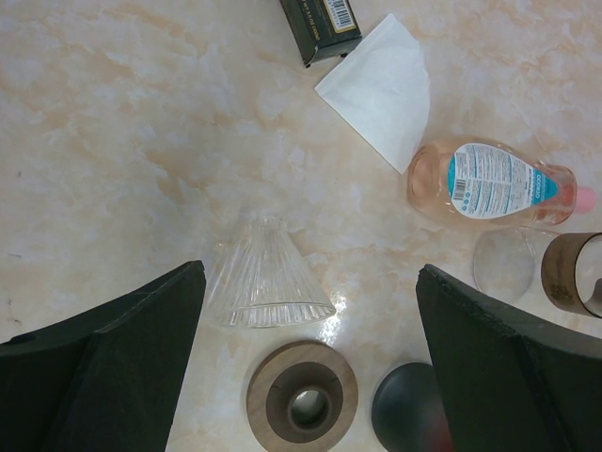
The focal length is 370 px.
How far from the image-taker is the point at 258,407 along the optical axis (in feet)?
1.003

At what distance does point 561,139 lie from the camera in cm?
42.5

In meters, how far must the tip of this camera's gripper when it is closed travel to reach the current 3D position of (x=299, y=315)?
0.192

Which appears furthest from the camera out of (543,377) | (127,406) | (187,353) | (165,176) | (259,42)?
(259,42)

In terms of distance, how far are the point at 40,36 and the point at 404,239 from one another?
0.352 meters

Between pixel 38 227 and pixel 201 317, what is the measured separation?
14.2 cm

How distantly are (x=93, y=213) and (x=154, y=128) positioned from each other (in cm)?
8.3

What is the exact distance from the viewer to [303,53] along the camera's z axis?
0.330 m

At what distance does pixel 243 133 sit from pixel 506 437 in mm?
291

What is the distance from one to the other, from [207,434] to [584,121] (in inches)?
20.92

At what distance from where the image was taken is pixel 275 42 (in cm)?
33.2

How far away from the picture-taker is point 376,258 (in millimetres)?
355

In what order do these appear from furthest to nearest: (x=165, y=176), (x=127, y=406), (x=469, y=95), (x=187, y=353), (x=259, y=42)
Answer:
(x=469, y=95) → (x=259, y=42) → (x=165, y=176) → (x=187, y=353) → (x=127, y=406)

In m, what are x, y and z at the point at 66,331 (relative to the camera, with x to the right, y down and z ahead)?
(-0.052, 0.023, 0.079)

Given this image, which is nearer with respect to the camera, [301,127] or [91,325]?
[91,325]

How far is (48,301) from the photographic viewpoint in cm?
27.7

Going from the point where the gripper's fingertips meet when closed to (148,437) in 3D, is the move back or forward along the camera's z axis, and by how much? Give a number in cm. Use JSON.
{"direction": "back", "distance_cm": 4.9}

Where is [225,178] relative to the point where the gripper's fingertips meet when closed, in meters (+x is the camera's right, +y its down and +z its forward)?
(-0.070, -0.060, 0.167)

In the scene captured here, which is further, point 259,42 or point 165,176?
point 259,42

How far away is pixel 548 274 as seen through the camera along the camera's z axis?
30.9cm

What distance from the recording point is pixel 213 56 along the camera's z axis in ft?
1.038

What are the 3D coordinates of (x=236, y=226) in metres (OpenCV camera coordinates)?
(-0.060, 0.000, 0.318)

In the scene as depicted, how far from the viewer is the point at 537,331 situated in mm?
80

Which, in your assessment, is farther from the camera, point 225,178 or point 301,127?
point 301,127

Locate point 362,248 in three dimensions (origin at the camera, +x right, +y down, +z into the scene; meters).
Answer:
(0.054, 0.021, 0.351)

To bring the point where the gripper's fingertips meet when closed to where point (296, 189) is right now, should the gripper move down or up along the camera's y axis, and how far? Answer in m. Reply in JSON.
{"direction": "up", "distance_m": 0.052}

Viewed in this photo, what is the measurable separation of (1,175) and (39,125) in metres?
0.046
